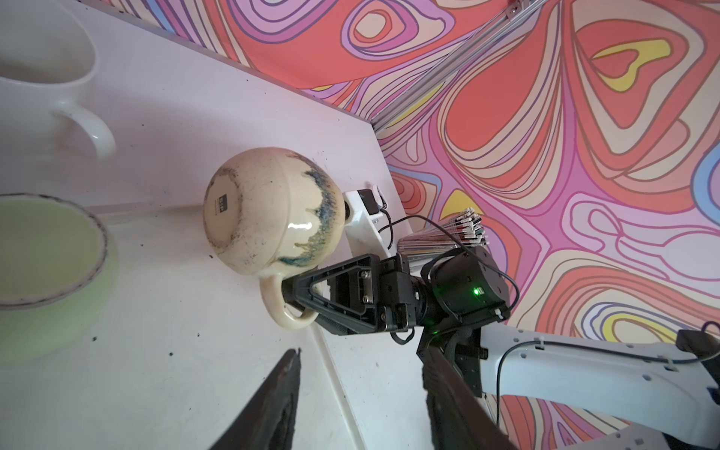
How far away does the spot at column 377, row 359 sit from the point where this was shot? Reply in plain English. As far as I can tell, the spot at column 377, row 359 is 0.428 m from the camera.
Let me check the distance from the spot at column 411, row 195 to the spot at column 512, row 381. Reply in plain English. The distance separating the spot at column 411, row 195 and the spot at column 512, row 381 is roughly 0.553 m.
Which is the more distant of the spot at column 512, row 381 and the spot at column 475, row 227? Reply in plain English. In terms of distance to the camera, between the spot at column 512, row 381 and the spot at column 475, row 227 the larger belongs to the spot at column 475, row 227.
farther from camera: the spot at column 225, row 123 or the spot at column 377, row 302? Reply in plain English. Between the spot at column 225, row 123 and the spot at column 377, row 302, the object deeper in the scene is the spot at column 225, row 123.
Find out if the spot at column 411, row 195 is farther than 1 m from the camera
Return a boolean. False
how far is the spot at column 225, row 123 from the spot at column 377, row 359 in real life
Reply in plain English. From the spot at column 377, row 359 to the spot at column 225, row 123 it is 0.424 m.
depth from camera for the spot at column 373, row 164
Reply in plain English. The spot at column 373, row 164 appears at a camera distance of 0.675 m.
